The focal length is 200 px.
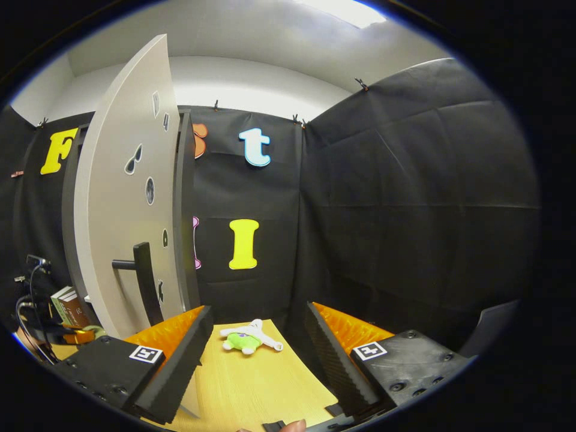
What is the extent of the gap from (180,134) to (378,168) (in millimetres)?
659

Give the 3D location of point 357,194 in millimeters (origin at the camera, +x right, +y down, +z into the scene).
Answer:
(288, -101, 751)

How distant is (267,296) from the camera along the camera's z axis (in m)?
1.036

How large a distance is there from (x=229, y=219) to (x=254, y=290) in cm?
47.4

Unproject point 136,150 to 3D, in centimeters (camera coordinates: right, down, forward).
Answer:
(-16.0, -8.4, 14.9)

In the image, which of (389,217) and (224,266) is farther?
(224,266)

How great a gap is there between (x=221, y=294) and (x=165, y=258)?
735 mm

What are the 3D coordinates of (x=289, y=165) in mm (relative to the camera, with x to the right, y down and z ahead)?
(16, -332, 1092)

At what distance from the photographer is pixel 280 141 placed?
106.4cm

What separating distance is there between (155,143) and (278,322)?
126.9 cm

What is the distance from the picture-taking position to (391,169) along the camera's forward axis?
0.595 m

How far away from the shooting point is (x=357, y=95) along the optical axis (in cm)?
67.0

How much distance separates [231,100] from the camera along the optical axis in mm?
935

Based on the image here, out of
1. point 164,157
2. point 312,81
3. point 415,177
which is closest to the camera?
point 164,157

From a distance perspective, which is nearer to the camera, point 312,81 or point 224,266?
point 224,266

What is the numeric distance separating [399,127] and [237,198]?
81.8 cm

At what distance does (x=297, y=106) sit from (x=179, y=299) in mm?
1422

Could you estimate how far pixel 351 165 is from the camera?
77.6 centimetres

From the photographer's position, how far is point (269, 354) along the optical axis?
0.531m

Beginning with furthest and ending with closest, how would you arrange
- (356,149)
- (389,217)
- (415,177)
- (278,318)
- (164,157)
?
(278,318) → (356,149) → (389,217) → (415,177) → (164,157)

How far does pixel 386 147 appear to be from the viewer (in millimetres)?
604

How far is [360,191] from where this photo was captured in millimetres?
738

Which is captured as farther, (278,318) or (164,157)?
(278,318)
